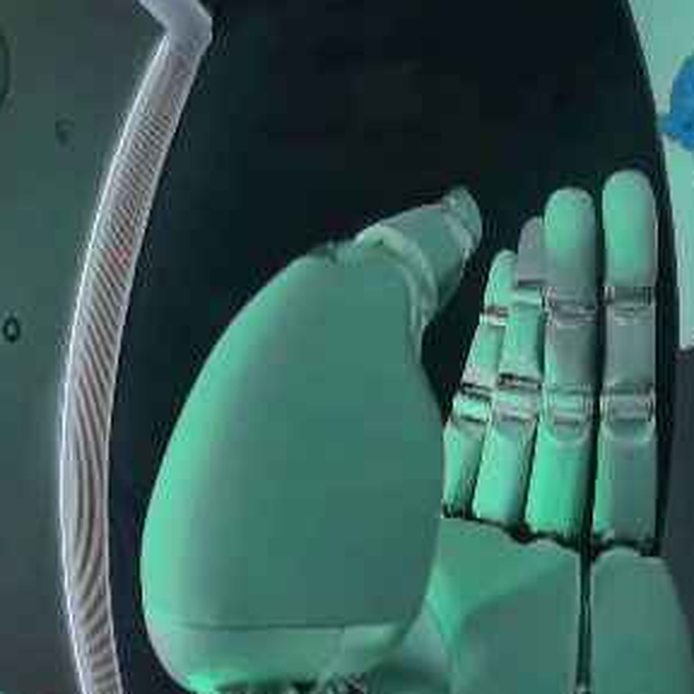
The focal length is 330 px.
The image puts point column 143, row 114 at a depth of 135.2 cm.
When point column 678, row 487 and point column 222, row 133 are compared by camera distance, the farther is point column 222, row 133.
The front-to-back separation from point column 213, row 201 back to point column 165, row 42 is 38.0 cm.
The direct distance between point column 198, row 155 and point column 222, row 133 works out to 14.1 cm.
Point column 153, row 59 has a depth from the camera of 140.2 cm.
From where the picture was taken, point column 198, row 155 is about 118.8 cm away.
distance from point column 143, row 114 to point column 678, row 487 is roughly 204.4 cm
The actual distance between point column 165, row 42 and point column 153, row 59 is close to 12.9 cm.
